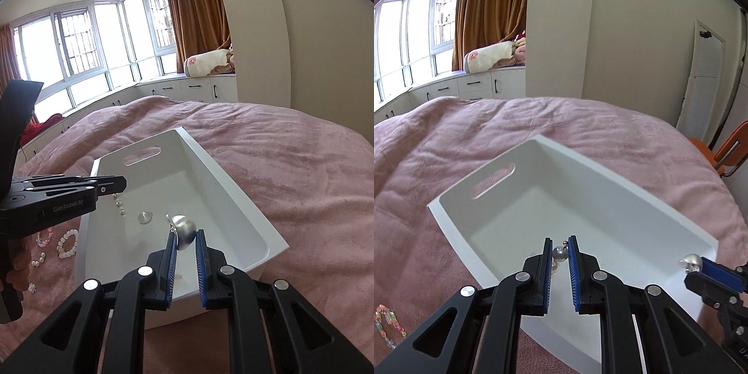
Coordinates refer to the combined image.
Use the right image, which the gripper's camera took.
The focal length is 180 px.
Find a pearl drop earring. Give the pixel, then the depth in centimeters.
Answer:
[558, 255], 10.9 centimeters

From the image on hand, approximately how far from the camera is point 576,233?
256mm

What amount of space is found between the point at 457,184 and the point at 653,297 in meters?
0.213

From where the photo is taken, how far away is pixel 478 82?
1.254m

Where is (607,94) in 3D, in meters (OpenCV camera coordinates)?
(0.331, -0.661, 1.099)

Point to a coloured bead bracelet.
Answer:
[388, 319]

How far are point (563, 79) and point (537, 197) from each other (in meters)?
1.007

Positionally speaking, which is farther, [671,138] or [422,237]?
[671,138]

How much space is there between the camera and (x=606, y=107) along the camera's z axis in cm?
60.2

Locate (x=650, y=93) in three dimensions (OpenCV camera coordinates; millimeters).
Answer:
(673, -714, 1066)

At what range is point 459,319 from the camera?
4.5 centimetres

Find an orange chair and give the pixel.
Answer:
(727,150)

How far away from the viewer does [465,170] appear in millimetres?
324

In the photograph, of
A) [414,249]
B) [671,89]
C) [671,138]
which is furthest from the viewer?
[671,89]

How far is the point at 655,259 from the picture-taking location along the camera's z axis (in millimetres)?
208

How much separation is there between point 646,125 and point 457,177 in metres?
0.585

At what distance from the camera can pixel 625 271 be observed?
8.46 inches

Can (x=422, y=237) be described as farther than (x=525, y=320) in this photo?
Yes

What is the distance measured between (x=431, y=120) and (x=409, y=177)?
11.75 inches

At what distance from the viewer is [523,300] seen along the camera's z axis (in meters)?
0.066

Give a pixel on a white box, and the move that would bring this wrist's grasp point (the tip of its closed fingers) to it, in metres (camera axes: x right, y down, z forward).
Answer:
[626, 201], offset (0.081, -0.026, 0.069)
